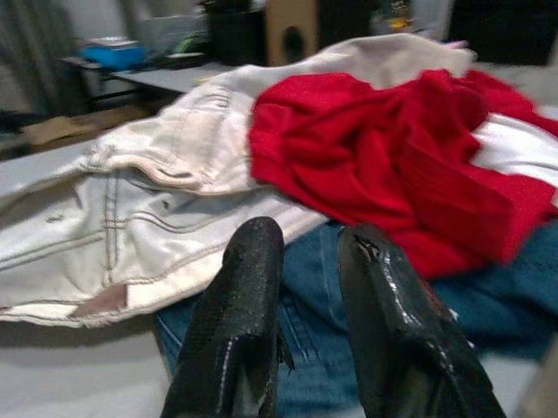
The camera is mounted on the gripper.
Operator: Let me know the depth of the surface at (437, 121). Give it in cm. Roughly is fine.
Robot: around 25 cm
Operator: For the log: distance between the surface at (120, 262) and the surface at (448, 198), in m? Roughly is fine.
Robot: around 0.23 m
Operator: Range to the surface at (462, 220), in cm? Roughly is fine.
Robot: around 20 cm
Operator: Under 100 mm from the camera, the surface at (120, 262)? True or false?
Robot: false
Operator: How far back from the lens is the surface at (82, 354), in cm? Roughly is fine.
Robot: around 25 cm
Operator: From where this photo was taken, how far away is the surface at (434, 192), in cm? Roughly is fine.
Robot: around 22 cm
